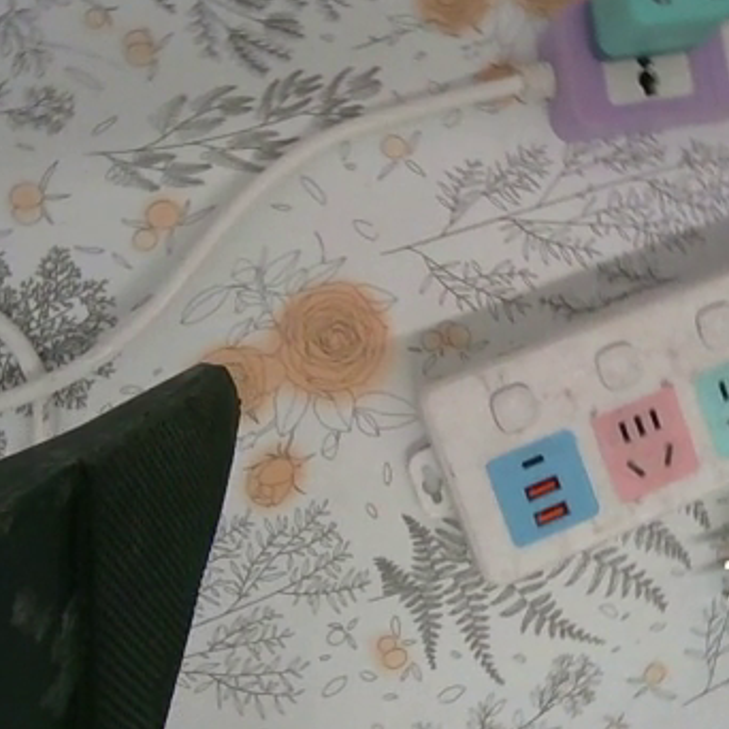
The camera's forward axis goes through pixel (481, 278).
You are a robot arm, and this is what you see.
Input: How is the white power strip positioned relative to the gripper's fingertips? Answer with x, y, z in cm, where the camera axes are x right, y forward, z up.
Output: (3.6, 15.5, -3.9)
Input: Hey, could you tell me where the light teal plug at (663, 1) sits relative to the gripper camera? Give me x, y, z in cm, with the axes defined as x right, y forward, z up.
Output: (5.8, 26.6, 8.9)
